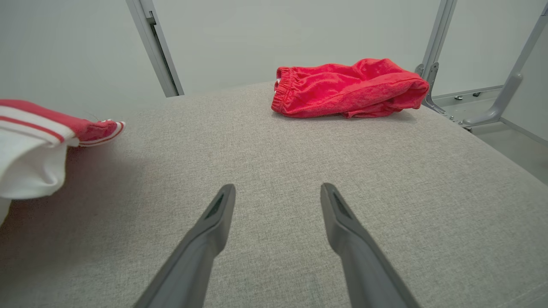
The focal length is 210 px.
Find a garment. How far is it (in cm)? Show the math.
Position in the image: (370, 89)
Endpoints: (275, 90), (428, 86)
Size in pixels = √((428 - 275)² + (90 - 86)²) = 153 px
Real size ≈ 19.9 cm
Distance from the camera = focal length · real size / size in pixels = 210 · 19.9 / 153 = 27.3 cm
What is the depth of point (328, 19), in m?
0.696
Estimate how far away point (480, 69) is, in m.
0.907
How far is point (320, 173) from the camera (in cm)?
21.6
